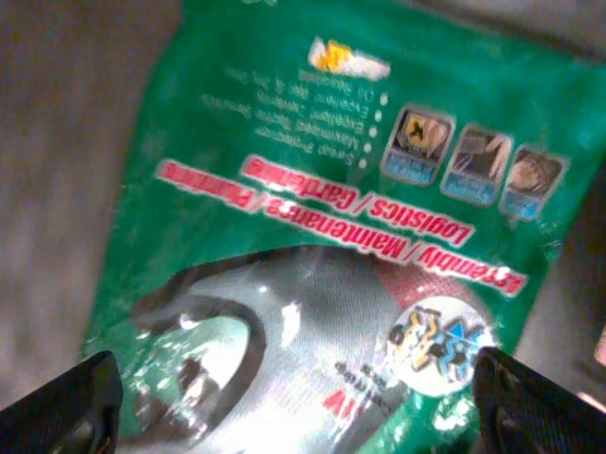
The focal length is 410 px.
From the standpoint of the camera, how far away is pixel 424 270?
12.3 centimetres

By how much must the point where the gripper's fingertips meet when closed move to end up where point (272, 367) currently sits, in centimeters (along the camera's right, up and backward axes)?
(-0.8, -1.1, -3.5)

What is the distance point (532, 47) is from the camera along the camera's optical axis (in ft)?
0.375

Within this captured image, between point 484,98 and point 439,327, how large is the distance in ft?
0.221

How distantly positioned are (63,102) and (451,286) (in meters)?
0.141

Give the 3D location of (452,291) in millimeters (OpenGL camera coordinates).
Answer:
(45, -20, -124)

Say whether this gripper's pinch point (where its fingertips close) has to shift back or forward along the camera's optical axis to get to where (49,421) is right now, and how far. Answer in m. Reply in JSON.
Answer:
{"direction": "back", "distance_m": 0.027}

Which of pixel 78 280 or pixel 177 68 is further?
pixel 78 280

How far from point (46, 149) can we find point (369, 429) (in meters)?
0.144

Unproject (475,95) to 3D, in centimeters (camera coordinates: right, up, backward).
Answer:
(4.7, 3.6, -11.2)

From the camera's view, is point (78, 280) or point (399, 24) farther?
point (78, 280)

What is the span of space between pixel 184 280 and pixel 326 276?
45 mm

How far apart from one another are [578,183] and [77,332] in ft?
0.565

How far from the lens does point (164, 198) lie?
0.421 ft

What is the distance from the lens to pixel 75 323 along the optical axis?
0.149 meters

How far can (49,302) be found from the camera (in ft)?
0.486

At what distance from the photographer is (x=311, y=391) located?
0.423 ft

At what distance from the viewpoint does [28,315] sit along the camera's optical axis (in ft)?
0.490

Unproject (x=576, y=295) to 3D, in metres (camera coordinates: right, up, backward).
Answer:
(0.085, -0.021, -0.127)

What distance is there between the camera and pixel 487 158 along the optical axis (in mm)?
114

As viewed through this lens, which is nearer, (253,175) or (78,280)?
(253,175)

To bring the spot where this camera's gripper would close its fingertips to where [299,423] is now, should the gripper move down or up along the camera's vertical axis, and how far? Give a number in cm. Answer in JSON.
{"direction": "down", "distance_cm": 2.9}

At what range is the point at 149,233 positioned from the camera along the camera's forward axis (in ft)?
0.432

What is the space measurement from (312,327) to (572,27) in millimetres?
115

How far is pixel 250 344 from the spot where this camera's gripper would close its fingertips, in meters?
0.039
